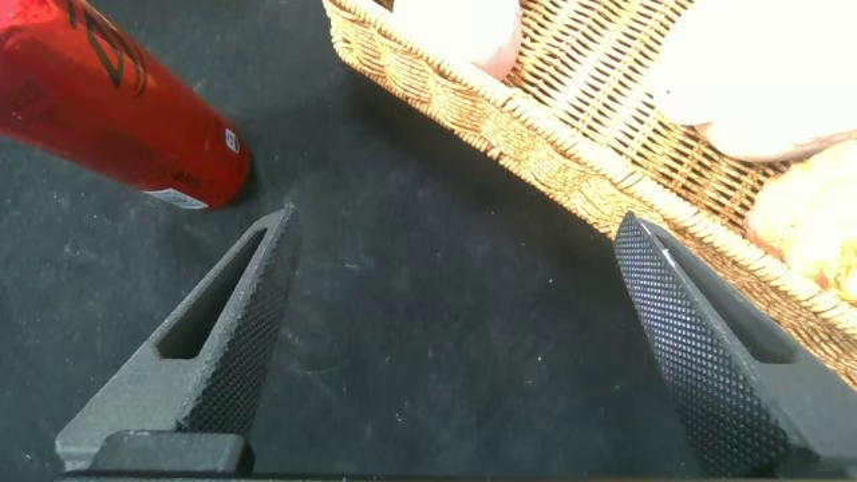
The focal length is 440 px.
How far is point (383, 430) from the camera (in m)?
0.22
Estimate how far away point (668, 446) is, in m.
0.20
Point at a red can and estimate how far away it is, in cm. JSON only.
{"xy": [97, 105], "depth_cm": 14.9}
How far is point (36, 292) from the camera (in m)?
0.25
